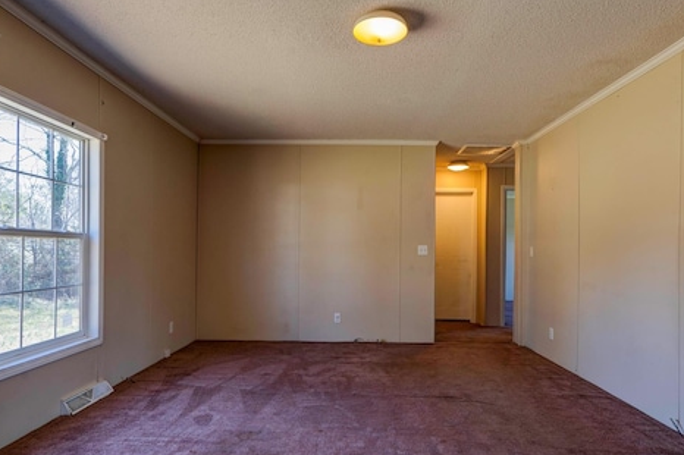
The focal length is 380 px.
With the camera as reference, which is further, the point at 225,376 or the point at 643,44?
the point at 225,376

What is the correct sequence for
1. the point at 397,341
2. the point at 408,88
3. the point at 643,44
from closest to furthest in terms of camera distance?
the point at 643,44
the point at 408,88
the point at 397,341

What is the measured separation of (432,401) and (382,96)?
2.64m

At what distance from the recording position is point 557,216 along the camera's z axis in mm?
3943

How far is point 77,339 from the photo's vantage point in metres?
2.83

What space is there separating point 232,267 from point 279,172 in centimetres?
137

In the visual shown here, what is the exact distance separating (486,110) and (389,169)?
1.45 meters

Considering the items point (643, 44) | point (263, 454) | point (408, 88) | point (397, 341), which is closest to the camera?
point (263, 454)

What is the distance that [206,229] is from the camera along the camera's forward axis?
494cm

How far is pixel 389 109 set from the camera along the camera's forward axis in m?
3.79

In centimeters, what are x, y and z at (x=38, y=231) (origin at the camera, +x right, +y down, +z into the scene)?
(-200, 3, 257)

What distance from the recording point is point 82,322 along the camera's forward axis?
2924 millimetres

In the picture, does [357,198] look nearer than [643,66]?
No

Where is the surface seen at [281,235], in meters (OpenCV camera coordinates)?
(-0.78, 0.12, 4.90)

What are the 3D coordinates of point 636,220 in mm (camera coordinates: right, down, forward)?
(2229, -43, 2787)

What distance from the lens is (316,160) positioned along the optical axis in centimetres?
494

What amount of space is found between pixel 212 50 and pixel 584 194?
3361 millimetres

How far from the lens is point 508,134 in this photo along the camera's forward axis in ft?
14.8

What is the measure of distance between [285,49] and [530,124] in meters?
2.85

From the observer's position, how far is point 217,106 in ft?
12.5

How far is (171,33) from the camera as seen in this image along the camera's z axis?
2.53 m

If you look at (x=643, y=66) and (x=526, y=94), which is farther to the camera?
(x=526, y=94)

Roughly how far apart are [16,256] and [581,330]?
14.6ft
